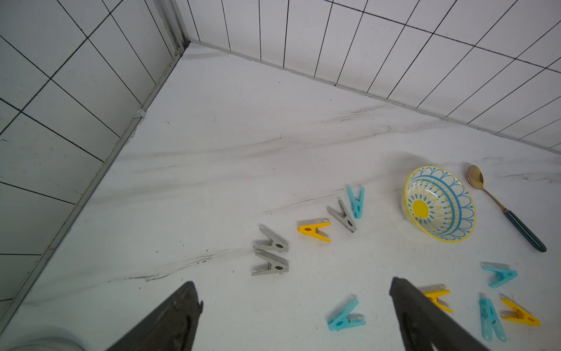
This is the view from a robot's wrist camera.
What is the Euclidean distance from the gripper fingertips to the teal-blue plastic clothespin at (355, 201)?
around 285 millimeters
lateral delta fingertips to the bowl at (437, 202)
275 millimeters right
distance from camera to the bowl at (437, 202)?
around 366 millimeters
